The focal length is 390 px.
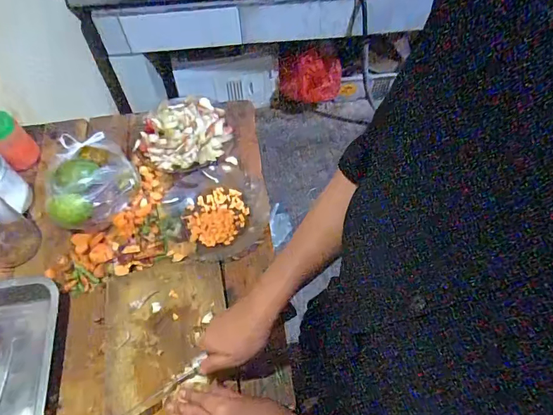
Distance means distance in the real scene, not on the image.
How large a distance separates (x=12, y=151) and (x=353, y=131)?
1459 mm

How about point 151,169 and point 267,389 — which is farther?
point 151,169

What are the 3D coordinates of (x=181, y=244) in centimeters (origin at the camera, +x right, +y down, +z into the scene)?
(-16.0, 6.2, 65.8)

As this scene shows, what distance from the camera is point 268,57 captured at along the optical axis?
1.624 metres

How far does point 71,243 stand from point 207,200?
235 mm

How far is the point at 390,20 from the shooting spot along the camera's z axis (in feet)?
4.733

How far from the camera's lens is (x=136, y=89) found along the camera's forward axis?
1.677 m

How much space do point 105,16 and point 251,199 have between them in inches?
41.17

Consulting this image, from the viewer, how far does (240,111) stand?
80.8 centimetres

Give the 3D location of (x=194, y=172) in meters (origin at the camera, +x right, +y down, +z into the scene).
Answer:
(-0.147, -0.062, 0.704)

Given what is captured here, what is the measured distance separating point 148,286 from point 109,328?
0.079 m

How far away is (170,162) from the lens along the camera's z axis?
0.717 metres

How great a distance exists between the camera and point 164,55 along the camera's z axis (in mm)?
1487

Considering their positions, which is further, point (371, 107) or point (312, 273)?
point (371, 107)

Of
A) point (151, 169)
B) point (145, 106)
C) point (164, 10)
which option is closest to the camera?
point (151, 169)

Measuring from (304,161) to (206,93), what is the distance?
522mm

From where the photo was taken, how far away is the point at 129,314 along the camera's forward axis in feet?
1.930

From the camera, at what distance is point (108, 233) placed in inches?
26.17

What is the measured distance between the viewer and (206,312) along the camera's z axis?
1.926ft

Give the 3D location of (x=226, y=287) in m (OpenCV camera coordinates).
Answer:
(-0.077, 0.123, 0.607)

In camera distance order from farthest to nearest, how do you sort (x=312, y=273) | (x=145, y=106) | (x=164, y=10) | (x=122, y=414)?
1. (x=145, y=106)
2. (x=164, y=10)
3. (x=122, y=414)
4. (x=312, y=273)

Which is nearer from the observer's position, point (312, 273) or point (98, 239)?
point (312, 273)

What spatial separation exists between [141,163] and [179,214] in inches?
5.42
